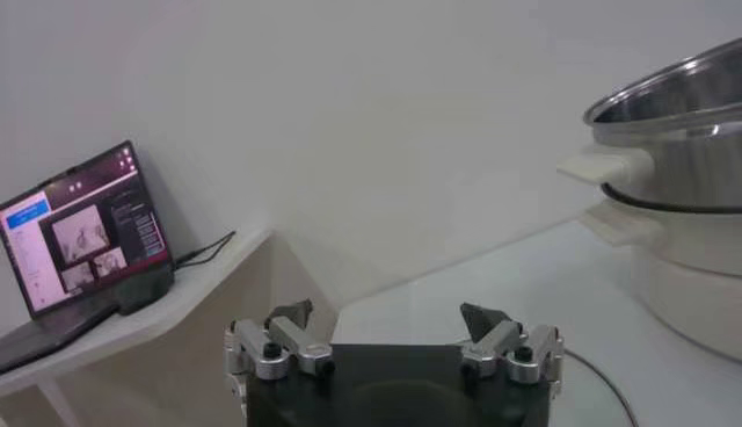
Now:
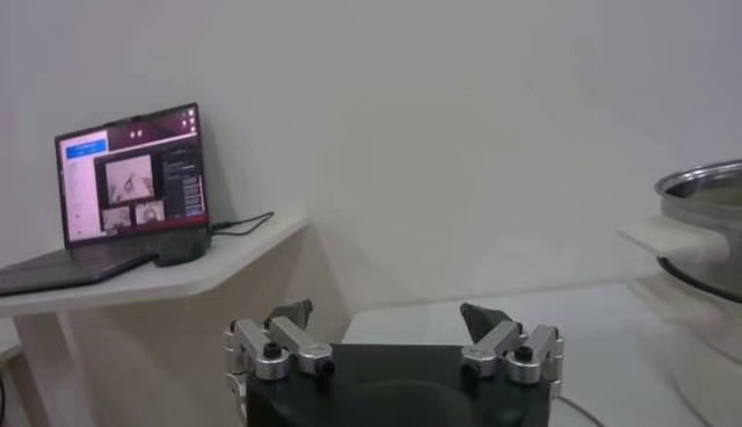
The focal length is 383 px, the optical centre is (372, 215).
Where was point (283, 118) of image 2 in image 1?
[221, 135]
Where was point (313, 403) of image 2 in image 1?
on the gripper
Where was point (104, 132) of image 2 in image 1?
[42, 193]
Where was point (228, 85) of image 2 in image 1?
[157, 114]
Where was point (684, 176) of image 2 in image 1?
[610, 101]
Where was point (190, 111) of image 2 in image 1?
[125, 151]
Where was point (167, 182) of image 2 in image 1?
[120, 228]
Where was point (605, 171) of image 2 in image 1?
[546, 112]
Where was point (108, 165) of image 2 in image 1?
[55, 225]
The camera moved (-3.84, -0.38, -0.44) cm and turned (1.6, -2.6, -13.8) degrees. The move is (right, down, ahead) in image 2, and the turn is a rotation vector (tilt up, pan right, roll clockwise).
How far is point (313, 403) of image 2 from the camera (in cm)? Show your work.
Same point in image 1: it moves with the camera, so can't triangulate
Estimated depth ~ 13.6 cm
